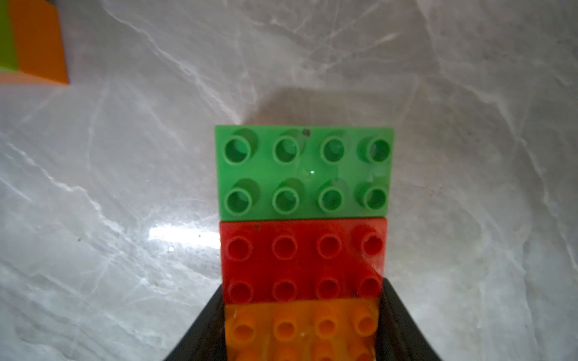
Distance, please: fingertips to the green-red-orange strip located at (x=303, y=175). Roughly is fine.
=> ~2 in.
